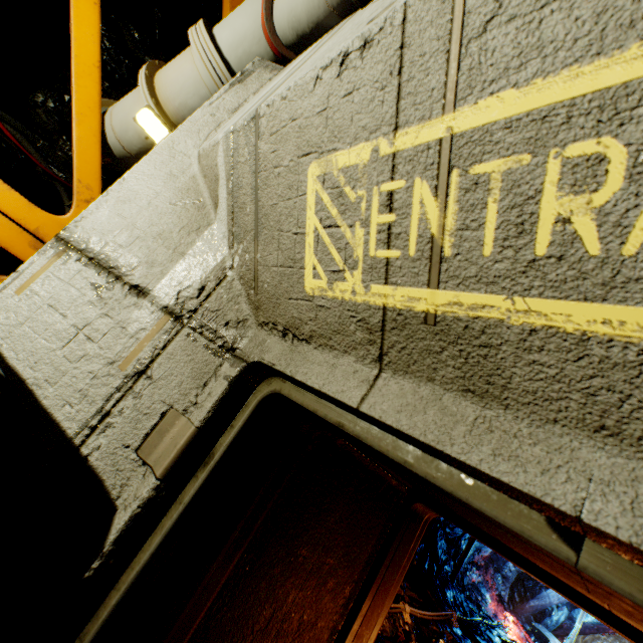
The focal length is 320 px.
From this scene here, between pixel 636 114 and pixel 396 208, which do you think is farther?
pixel 396 208

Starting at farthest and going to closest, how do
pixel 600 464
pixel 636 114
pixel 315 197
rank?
1. pixel 315 197
2. pixel 600 464
3. pixel 636 114

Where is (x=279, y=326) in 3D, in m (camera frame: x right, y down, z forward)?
(-0.15, 0.02, 1.15)

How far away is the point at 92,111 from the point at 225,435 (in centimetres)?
305

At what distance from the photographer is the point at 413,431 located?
0.66 metres

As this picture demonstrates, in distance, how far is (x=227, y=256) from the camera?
4.68 feet

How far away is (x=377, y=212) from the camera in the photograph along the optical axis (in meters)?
0.77

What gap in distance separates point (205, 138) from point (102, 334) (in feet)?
3.78

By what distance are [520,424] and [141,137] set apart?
10.6 ft

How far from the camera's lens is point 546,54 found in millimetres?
497

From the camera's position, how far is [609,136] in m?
0.45

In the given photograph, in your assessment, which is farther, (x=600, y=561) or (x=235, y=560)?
(x=235, y=560)

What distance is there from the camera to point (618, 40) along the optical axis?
1.43 ft

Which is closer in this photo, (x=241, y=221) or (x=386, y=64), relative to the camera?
(x=386, y=64)

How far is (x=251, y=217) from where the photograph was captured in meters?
1.25

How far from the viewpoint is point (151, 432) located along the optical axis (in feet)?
3.77

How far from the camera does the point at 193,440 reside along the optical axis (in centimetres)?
110

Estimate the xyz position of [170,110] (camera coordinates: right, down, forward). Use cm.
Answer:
(-114, -159, 242)

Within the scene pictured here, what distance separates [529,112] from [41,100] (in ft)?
17.7

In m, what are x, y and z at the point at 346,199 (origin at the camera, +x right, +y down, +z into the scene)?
(0.07, -0.32, 0.85)

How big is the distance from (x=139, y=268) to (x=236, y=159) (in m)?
0.64

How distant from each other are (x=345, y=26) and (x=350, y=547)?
2.43 metres

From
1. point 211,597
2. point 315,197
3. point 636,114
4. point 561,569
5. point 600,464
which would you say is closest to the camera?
point 636,114
